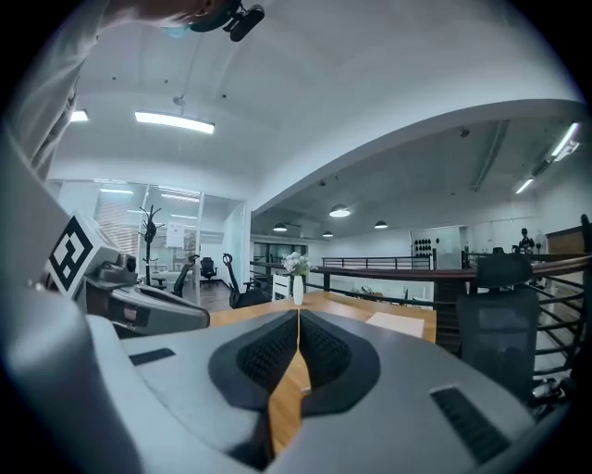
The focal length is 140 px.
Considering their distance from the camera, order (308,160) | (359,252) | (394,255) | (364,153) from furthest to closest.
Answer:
(359,252)
(394,255)
(308,160)
(364,153)

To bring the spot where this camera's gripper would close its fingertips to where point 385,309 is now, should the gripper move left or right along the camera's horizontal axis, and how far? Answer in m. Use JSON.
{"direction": "right", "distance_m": 0.559}

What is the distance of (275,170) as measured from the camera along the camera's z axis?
2425 millimetres

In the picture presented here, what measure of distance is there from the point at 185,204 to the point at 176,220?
37.6cm

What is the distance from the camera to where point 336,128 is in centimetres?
136.5

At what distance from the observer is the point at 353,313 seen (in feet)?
2.537

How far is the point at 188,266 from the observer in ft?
6.179

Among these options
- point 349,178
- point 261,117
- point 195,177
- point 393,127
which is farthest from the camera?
point 349,178

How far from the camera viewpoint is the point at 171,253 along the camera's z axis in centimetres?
203.4

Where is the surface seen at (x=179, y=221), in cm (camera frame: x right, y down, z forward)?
(-226.7, -36.1, 216.3)

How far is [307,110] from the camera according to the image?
1763 millimetres

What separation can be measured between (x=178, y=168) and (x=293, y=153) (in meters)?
2.332

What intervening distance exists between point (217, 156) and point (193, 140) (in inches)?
25.16

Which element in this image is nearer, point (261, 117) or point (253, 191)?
point (261, 117)

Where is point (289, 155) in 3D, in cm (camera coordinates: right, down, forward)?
(-17.3, -139.9, 209.4)

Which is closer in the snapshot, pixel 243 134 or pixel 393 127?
pixel 393 127

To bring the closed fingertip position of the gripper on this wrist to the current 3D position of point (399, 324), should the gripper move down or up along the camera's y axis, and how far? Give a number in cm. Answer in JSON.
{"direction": "down", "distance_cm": 30.4}

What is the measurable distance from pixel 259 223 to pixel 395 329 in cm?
581.5

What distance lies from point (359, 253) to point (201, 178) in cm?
660.9

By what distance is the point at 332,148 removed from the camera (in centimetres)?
140.8

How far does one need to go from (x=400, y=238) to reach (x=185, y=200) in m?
7.305

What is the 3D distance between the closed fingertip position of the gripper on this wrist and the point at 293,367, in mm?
444

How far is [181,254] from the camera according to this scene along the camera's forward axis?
2.153 metres

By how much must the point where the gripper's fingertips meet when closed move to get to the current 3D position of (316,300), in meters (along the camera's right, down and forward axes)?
(0.142, 0.416, 0.940)

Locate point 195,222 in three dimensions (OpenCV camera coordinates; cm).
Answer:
(-203.5, -35.5, 235.8)

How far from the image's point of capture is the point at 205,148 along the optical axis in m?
2.372
